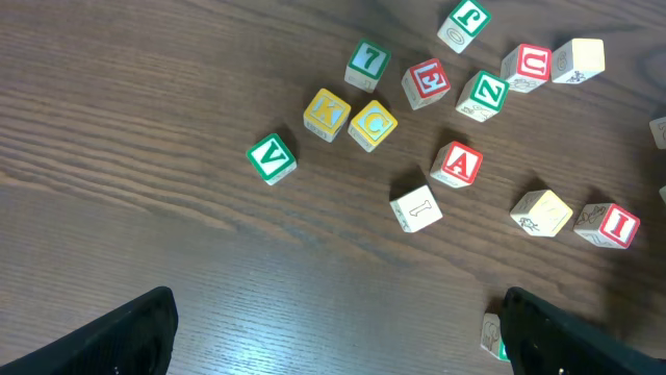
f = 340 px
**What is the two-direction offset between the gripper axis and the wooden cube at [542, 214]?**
6.9 inches to the right / 2.9 inches down

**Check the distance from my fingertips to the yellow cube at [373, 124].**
Approximately 8.3 inches

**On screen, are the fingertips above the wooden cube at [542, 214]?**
No

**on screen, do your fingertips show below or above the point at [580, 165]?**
Below

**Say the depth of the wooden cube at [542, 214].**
Approximately 11.2 inches

